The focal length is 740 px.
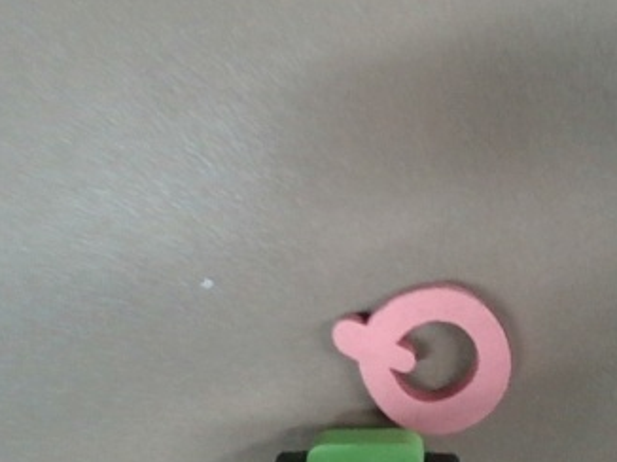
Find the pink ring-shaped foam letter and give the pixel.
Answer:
(438,360)

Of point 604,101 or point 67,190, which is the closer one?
point 604,101

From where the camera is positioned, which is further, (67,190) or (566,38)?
(67,190)

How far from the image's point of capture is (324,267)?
16.3 cm

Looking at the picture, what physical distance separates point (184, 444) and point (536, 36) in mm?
120

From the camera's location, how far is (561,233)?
0.505ft

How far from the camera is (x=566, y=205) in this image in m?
0.15

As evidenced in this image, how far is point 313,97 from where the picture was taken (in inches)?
6.26

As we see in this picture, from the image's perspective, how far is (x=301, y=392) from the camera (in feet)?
0.55

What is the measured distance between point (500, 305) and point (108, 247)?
88mm

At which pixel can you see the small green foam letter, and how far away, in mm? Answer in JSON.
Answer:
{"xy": [368, 455], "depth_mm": 152}

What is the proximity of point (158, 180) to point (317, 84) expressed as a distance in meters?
0.04

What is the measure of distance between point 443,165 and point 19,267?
97 millimetres

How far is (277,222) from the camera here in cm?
16.4

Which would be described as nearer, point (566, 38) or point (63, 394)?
point (566, 38)

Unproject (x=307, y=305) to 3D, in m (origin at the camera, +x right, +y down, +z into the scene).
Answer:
(0.000, 0.017, 0.165)

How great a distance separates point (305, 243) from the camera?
0.16 metres

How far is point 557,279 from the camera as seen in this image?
15.5 cm

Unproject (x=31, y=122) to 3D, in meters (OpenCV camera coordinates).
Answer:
(-0.060, -0.024, 0.169)
